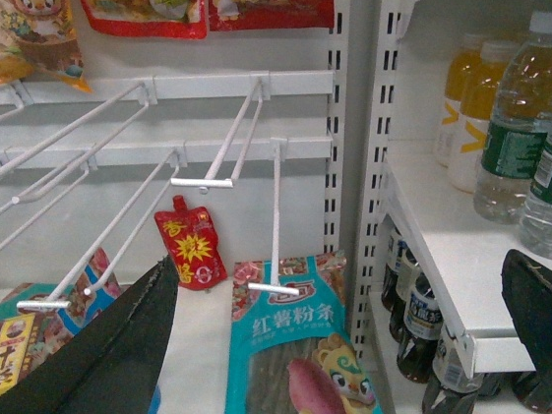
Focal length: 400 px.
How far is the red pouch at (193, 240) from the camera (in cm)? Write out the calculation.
Actual size ~ 8.7 cm
Opposite edges: (168, 250), (215, 233)
Apparent size = sqrt((215 - 168)**2 + (250 - 233)**2) = 50 px
Distance from the camera = focal length * actual size / apparent size = 400 * 8.7 / 50 = 69.6 cm
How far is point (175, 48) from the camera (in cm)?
51.9
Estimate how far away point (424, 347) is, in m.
0.563
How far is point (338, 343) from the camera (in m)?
0.549
